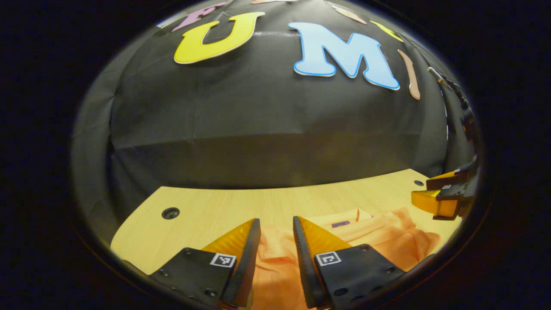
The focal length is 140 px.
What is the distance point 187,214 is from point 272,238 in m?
0.204

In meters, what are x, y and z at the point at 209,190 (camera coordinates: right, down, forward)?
(-0.193, 0.101, 0.358)

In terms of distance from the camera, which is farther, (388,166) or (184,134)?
(388,166)

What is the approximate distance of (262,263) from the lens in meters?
0.151

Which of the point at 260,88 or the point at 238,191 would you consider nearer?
the point at 260,88

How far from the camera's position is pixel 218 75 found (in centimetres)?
28.8

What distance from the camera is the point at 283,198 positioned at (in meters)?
0.325

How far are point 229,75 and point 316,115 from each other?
0.264 metres

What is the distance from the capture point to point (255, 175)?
0.378m

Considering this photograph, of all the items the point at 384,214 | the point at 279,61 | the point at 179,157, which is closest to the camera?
the point at 384,214

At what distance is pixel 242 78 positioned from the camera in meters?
0.295

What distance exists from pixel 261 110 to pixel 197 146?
0.210m

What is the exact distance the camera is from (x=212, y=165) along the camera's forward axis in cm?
36.4

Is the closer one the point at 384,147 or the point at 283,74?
the point at 283,74

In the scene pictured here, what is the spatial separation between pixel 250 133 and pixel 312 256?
322 mm

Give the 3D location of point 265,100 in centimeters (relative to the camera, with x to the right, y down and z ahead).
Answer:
(-2.6, -16.9, 31.8)

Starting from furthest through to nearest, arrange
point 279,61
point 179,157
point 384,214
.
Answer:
point 179,157 → point 279,61 → point 384,214

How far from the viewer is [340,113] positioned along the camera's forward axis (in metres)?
0.337

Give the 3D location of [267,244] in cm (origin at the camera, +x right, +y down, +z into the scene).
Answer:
(-1.4, 15.7, 18.5)

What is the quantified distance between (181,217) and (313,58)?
57.8 centimetres

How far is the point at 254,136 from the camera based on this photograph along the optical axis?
1.125 ft

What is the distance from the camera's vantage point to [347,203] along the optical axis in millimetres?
283

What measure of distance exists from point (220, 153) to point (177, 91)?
268 mm
